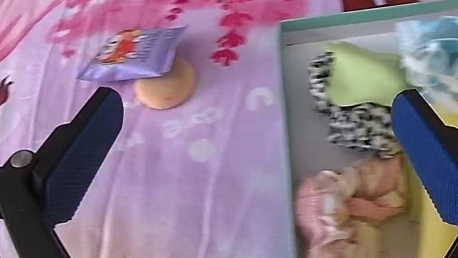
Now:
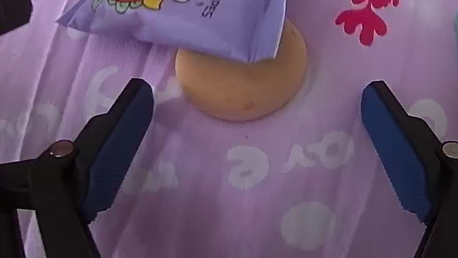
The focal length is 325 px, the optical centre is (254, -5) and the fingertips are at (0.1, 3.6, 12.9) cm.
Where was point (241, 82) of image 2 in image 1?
[164, 90]
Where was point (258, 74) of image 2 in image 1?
[171, 85]
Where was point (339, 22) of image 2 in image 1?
[211, 58]
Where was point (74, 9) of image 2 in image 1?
[84, 71]
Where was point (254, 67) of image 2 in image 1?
[169, 82]
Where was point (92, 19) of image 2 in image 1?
[94, 74]
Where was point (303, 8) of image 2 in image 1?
[193, 53]
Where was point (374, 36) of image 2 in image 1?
[230, 61]
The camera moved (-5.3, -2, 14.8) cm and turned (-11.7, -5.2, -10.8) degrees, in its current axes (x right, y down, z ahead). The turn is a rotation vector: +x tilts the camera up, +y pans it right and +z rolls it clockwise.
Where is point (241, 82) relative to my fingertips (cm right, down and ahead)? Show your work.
In image 1: (164, 90)
Lens distortion: small
With the camera's turn undone = (164, 90) rotated by (11.7, 5.2, 10.8) degrees = (188, 6)
Shift in y = 6 - 82 = -76 px
Pixels from centre = 6 - (-5) = 11 px
Depth = (focal length * move down - pixels from centre * move ahead) / shift = (325 * (-2) - 11 * 14.8) / (-76) = (-650 - 162.8) / (-76) = -812.8 / (-76) = 10.7 cm
Right of the camera = (x - centre x) * depth / focal length = (241 - 254) * 10.7 / 325 = -0.4 cm
Down from the camera = (y - centre y) * depth / focal length = (82 - (-5)) * 10.7 / 325 = 2.9 cm
From the fingertips = (right, down, depth) - fingertips = (-0.4, 2.9, 10.7) - (0.1, 3.6, 12.9) = (-0.5, -0.7, -2.2) cm
Between the fingers? maybe
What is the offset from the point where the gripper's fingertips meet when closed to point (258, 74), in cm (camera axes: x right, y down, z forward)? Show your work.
In image 1: (171, 85)
Lens distortion: too large to triangulate
Depth by eye ≈ 11.7 cm
Right of the camera = (x - centre x) * depth / focal length = (258 - 254) * 11.7 / 325 = 0.1 cm
Down from the camera = (y - centre y) * depth / focal length = (74 - (-5)) * 11.7 / 325 = 2.8 cm
From the fingertips = (right, down, depth) - fingertips = (0.1, 2.8, 11.7) - (0.1, 3.6, 12.9) = (0.0, -0.8, -1.2) cm
Between the fingers? maybe
